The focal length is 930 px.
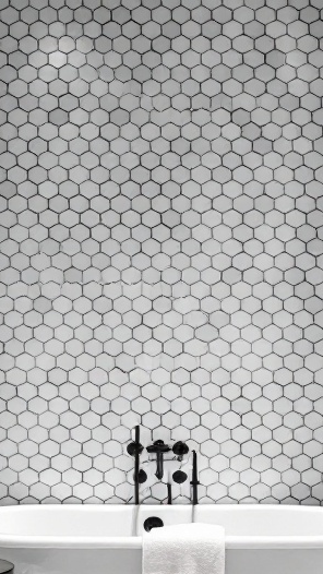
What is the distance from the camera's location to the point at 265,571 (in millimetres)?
3157

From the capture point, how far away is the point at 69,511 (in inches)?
151

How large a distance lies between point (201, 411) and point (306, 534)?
68 centimetres

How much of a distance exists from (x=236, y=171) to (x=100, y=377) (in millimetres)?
1077

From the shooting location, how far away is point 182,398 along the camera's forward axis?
4.04 metres

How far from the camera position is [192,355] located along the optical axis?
4054mm

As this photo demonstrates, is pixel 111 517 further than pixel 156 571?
Yes

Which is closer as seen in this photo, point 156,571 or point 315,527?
point 156,571

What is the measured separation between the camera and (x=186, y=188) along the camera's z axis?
4.09 meters

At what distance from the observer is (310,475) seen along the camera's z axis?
404cm

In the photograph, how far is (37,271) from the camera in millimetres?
4061

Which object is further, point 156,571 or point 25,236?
point 25,236

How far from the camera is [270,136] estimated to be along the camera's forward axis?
4.13 m

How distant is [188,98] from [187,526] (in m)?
1.90

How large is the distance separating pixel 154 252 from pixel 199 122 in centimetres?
60

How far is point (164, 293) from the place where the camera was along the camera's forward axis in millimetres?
4064

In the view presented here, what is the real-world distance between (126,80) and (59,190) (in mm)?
565

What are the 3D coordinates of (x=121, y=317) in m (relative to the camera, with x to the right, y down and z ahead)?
(-0.17, 0.13, 4.05)

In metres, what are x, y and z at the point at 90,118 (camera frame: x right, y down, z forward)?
(-0.31, -0.74, 4.10)

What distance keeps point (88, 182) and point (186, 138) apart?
1.54 feet

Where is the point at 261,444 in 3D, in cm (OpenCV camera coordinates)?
(44, 69, 403)
